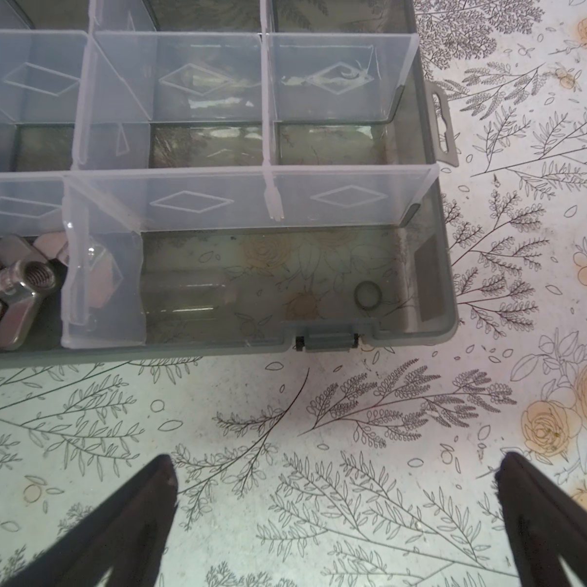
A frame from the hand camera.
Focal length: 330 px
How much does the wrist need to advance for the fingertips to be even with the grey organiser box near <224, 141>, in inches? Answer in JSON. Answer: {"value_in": 6.0}
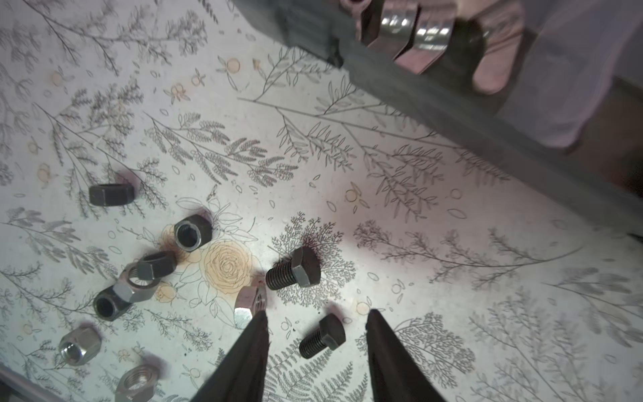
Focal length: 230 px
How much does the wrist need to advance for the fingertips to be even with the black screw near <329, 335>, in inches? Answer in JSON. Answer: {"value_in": 1.0}
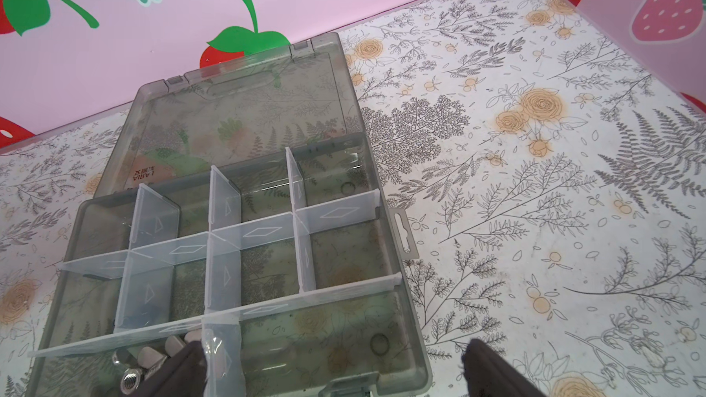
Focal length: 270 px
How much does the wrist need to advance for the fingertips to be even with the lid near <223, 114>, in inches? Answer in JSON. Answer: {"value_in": 12.3}
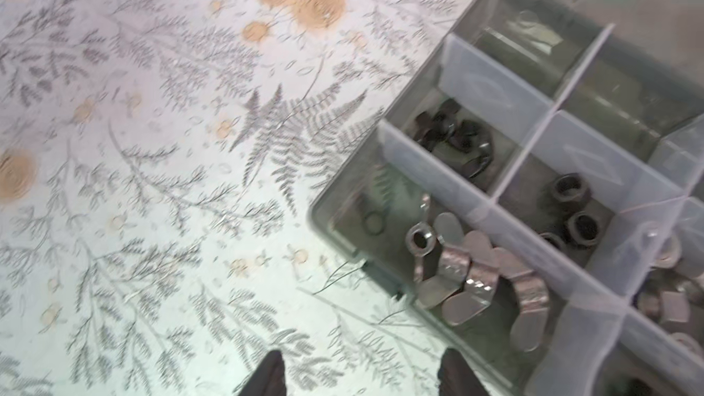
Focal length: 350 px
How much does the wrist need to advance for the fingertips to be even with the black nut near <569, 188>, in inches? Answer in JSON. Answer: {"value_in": 5.3}
